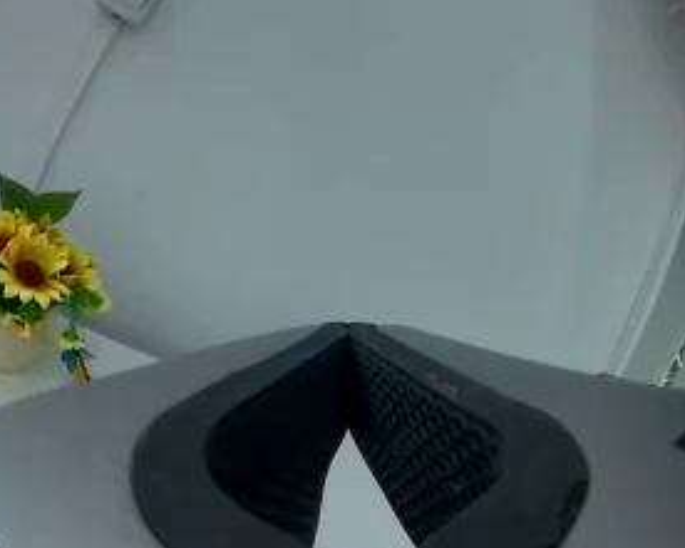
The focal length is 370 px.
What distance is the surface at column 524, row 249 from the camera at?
955 mm
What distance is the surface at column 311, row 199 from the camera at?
684 mm
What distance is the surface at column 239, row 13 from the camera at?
508 mm
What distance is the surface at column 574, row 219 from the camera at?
1004 mm
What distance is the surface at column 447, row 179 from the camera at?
778 mm
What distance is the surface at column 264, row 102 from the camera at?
586 mm
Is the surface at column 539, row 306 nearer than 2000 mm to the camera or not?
yep
